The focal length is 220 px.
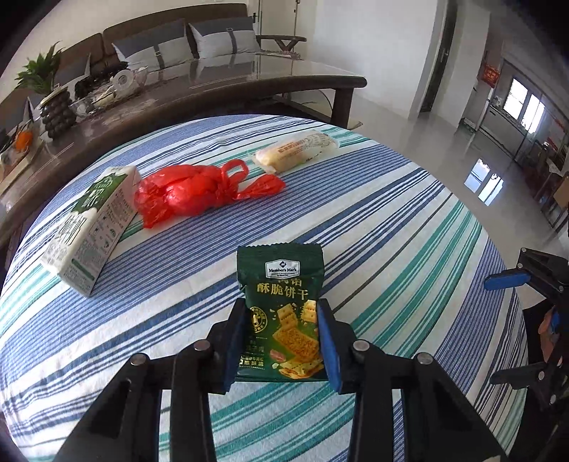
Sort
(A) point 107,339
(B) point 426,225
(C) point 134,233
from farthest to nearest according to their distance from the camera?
(B) point 426,225
(C) point 134,233
(A) point 107,339

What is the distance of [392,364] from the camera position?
2.64 inches

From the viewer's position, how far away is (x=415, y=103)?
5.124 feet

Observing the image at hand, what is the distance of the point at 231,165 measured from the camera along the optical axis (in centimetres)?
16.6

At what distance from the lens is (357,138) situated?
0.275 meters

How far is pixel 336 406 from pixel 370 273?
95mm

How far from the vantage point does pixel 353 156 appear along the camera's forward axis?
242 mm

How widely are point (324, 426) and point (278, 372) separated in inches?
1.84

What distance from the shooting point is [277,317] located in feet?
0.359

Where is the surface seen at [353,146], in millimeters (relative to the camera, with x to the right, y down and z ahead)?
(97, -132, 258)

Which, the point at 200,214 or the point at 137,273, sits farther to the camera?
the point at 200,214

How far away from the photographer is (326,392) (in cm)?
10.3

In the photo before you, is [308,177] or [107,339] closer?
[107,339]

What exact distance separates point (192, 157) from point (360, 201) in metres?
0.191

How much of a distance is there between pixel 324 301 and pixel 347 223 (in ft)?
0.285

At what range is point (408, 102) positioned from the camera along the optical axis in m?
1.547

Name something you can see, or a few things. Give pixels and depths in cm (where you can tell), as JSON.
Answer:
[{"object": "dark green foil cracker packet", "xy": [282, 313], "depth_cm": 11.1}, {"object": "white-and-green milk carton", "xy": [90, 227]}, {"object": "clear-wrapped bread roll", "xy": [297, 151]}, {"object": "knotted red plastic bag", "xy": [199, 189], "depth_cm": 15.3}]

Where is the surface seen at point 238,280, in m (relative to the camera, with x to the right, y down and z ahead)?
(-0.024, 0.020, 0.121)
